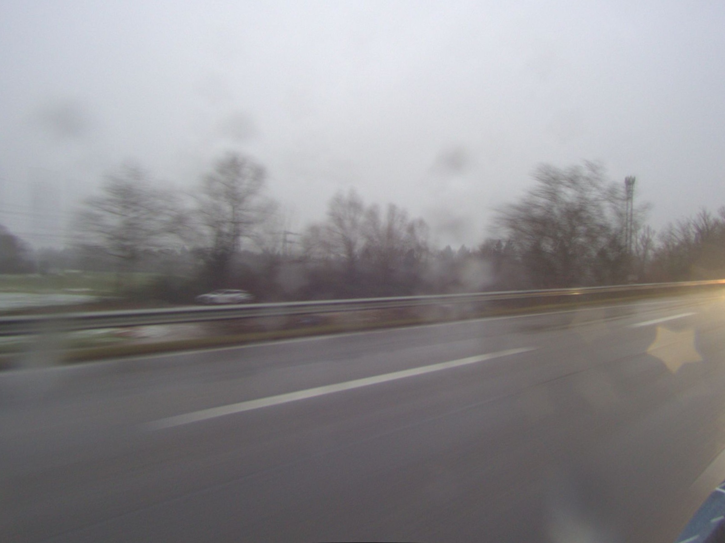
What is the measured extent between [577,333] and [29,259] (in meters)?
39.1

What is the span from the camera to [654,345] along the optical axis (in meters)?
8.81

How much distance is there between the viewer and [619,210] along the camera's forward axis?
32.7 m

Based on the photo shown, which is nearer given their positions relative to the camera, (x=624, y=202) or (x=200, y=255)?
(x=624, y=202)

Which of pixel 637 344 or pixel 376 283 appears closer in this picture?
pixel 637 344

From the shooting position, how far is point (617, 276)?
31.8m

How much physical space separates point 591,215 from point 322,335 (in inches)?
1012

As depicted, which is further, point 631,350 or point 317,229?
point 317,229

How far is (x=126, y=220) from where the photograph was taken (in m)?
37.8

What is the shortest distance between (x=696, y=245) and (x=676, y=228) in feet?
8.51

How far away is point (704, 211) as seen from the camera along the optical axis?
49.4 m

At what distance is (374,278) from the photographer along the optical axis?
69.5 metres

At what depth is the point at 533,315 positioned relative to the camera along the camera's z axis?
1488cm

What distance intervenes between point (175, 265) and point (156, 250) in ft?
30.9

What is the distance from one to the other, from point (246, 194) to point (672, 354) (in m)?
49.0

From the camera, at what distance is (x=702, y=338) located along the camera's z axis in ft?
31.9

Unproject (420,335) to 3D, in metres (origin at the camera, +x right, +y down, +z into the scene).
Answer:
(1.33, 1.40, 10.30)

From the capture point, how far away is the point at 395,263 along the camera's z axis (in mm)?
73061

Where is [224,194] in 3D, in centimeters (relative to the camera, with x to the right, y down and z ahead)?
(-1485, -795, 4837)

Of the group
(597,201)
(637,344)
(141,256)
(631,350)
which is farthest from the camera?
(141,256)

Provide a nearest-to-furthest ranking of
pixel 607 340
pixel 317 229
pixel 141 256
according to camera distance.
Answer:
pixel 607 340 < pixel 141 256 < pixel 317 229

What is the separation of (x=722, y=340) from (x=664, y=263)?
1811 inches

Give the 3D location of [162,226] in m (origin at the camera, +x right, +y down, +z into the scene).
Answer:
(-18.00, -3.96, 40.81)
